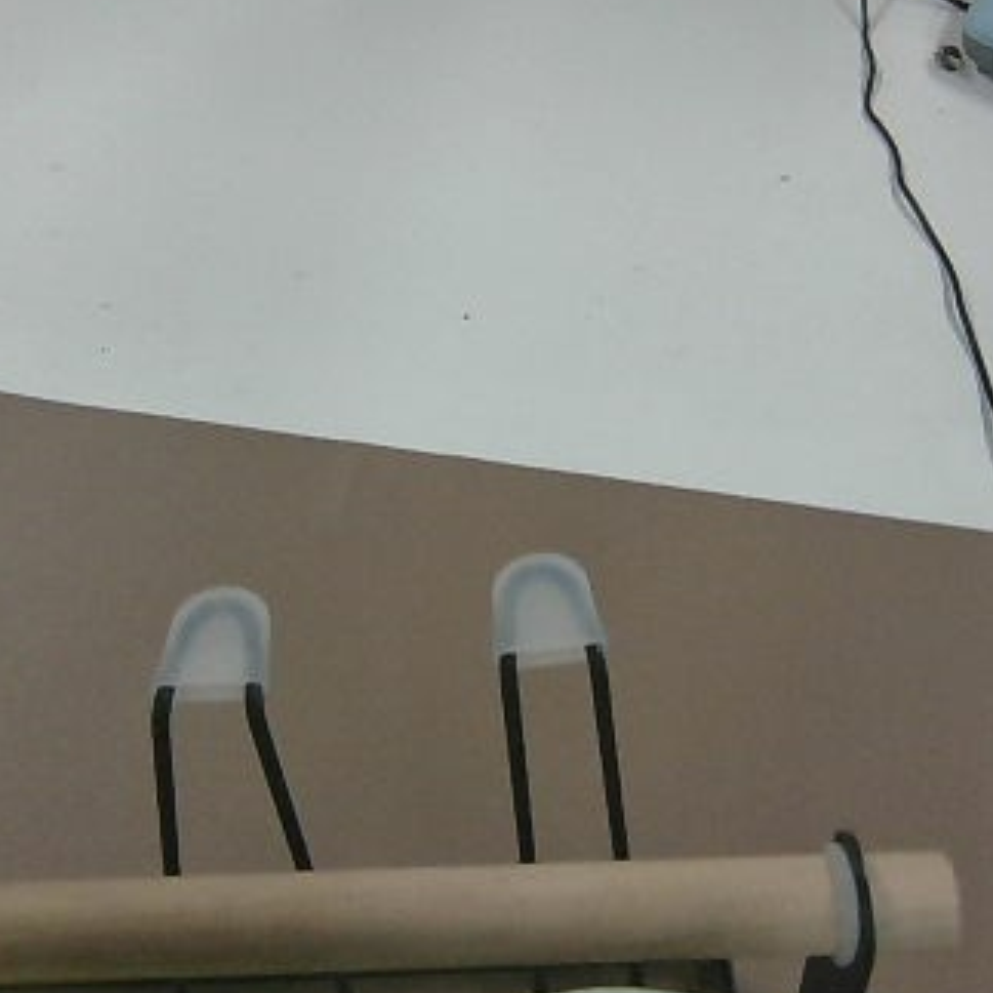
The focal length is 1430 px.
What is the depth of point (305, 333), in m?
0.704
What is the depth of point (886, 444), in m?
0.644
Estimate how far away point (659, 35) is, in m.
0.884
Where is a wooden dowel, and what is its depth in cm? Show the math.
Position in the image: (391, 920)
Opposite edges: (186, 880), (189, 975)
Size in the image = sqrt((189 - 186)**2 + (975 - 880)**2) = 95 px
Actual size ~ 1.3 cm
Distance from the camera = focal length * actual size / size in the image = 1430 * 1.3 / 95 = 19.6 cm
